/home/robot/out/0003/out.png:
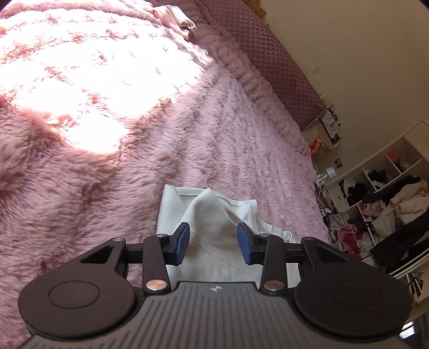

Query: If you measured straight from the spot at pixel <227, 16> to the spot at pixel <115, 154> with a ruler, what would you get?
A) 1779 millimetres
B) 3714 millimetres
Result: A)
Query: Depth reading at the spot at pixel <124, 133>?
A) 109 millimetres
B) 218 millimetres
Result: B)
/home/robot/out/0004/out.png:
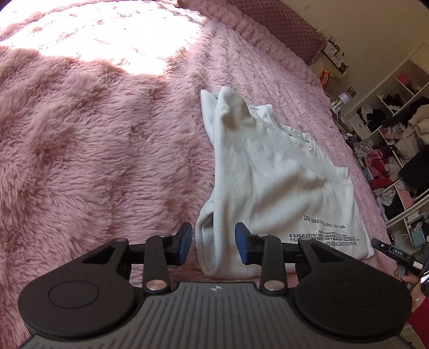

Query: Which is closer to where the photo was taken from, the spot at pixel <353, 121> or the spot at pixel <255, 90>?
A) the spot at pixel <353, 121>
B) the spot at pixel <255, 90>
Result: B)
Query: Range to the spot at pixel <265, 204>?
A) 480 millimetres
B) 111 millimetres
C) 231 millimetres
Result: C)
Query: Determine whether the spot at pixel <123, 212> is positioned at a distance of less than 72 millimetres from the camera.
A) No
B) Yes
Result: A)
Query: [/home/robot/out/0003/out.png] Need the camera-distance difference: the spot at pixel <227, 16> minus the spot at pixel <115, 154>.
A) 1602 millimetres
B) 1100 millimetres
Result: B)
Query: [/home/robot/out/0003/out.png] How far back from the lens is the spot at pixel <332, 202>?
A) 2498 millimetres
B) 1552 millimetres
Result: A)
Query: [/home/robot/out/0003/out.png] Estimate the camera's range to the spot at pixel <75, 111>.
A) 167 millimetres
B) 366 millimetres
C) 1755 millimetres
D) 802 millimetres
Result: A)
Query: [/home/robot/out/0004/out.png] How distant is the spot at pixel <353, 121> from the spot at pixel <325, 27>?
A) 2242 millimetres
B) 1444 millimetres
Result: B)
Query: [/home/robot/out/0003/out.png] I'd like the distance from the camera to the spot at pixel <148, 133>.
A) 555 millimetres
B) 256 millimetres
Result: B)
